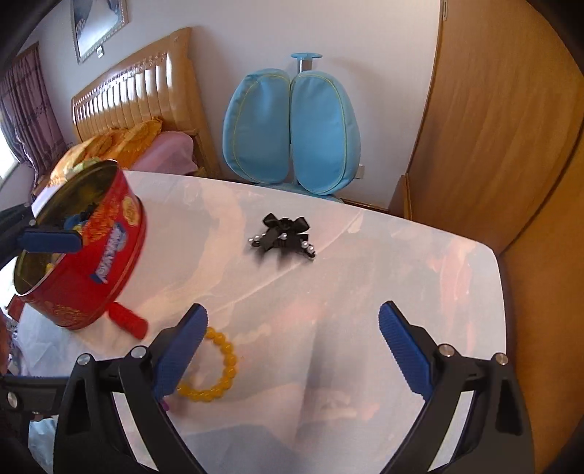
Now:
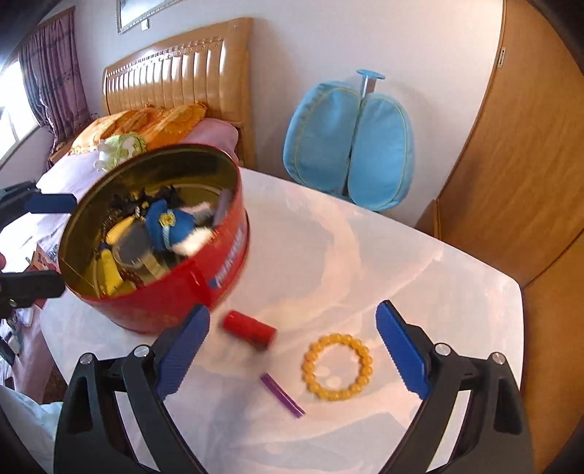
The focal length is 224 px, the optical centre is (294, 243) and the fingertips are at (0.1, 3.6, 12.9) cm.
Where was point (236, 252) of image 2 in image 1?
[116, 249]
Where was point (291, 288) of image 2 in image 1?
[170, 279]
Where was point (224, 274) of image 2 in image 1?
[106, 270]
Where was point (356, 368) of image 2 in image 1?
[221, 368]
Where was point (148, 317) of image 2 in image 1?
[57, 310]
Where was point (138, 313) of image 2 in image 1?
[50, 306]
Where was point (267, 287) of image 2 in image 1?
[150, 280]
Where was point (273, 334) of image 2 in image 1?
[145, 326]
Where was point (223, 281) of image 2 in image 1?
[107, 276]
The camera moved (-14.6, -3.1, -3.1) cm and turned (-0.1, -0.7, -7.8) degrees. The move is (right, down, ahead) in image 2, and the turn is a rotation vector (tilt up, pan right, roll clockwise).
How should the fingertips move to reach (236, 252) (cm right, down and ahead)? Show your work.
In image 1: (116, 249)
Lens distortion: too large to triangulate
Depth by eye ≈ 24.0 cm
Right of the camera = (x - centre x) * depth / focal length = (236 - 294) * 24.0 / 224 = -6.2 cm
Down from the camera = (y - centre y) * depth / focal length = (252 - 243) * 24.0 / 224 = 1.0 cm
Offset = (right, down, depth) - fingertips = (-6.2, 1.0, 24.0) - (0.1, 3.6, 12.9) = (-6.3, -2.6, 11.1) cm
Is that point where the fingertips would close? no
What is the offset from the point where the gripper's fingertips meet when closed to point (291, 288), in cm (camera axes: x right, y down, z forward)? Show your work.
In image 1: (170, 279)
Lens distortion: too large to triangulate
Depth by eye ≈ 26.4 cm
Right of the camera ≈ -0.3 cm
Down from the camera ≈ 5.5 cm
Offset = (right, down, depth) - fingertips = (-0.3, 5.5, 26.4) - (0.1, 3.6, 12.9) = (-0.4, 1.9, 13.5) cm
Is that point where the fingertips would close? no
